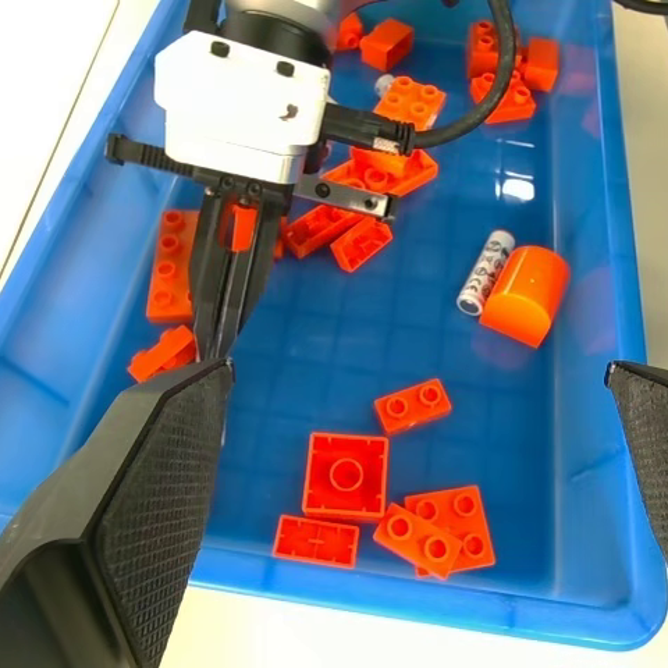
Q1. Could you estimate how far the slim silver-white cylindrical battery seen at (501, 242) is from the camera?
A1. 26.6 centimetres

Q2. Would you mind estimating how wide the orange brick seen at (387, 45) is?
A2. 2.3 centimetres

Q3. How much is the width of the rounded orange block seen at (529, 288)?
A3. 2.8 centimetres

Q4. Figure out the length of the rounded orange block seen at (529, 288).
A4. 4.2 centimetres

Q5. how big is the orange brick seen at (387, 45) lengthwise
A5. 3.5 centimetres

